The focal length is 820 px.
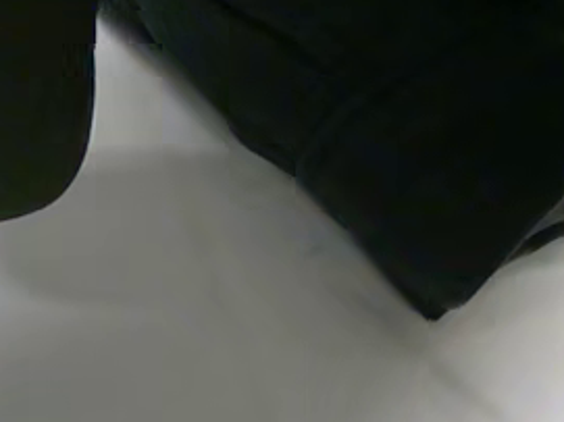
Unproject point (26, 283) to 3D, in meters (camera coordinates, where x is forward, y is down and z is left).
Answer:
(0.128, 0.010, 0.037)

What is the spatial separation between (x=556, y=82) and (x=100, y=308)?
3.51 inches

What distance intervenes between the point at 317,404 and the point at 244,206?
0.125 ft

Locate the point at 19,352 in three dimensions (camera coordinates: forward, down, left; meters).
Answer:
(0.122, 0.019, 0.035)

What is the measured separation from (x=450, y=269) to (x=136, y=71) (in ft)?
0.234

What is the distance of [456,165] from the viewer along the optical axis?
0.148m

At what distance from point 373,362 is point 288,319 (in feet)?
0.057

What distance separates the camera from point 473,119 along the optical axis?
0.488 feet

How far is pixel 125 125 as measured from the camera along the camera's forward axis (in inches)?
6.07

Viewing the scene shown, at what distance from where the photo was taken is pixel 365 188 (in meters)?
0.153

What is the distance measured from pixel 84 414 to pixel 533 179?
8.4cm

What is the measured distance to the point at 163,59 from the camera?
16.9cm

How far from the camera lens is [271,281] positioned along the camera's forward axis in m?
0.146

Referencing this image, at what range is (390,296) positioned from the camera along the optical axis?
156 mm

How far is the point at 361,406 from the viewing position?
0.460 feet

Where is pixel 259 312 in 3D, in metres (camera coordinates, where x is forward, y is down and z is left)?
(0.142, 0.017, 0.003)

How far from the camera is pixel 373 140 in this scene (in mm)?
151
